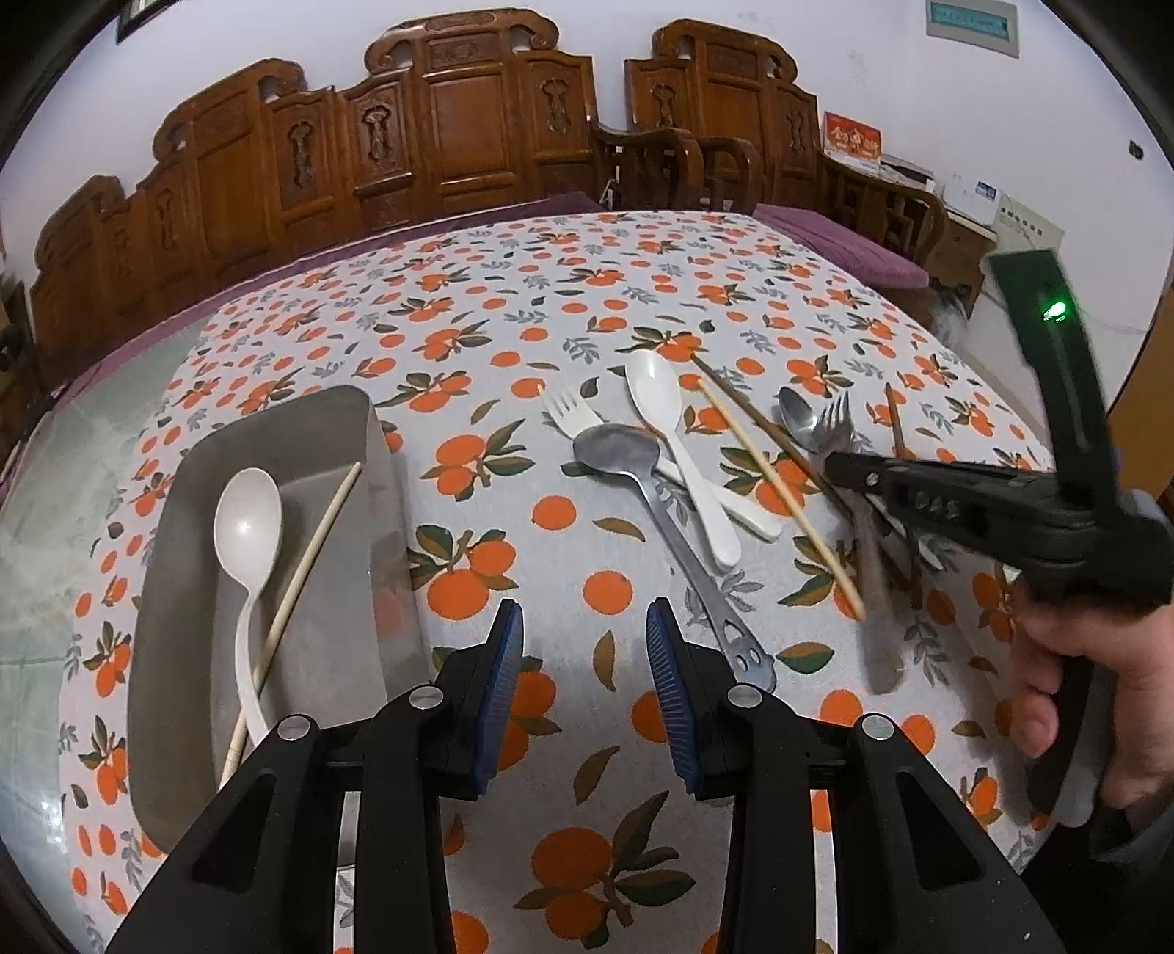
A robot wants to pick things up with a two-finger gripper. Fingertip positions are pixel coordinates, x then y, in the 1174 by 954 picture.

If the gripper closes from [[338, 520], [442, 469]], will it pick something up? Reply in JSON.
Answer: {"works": true}

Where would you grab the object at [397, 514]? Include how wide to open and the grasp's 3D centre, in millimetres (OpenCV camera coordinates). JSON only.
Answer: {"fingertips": [[350, 556], [441, 549]], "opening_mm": 41, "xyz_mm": [-78, 22, 171]}

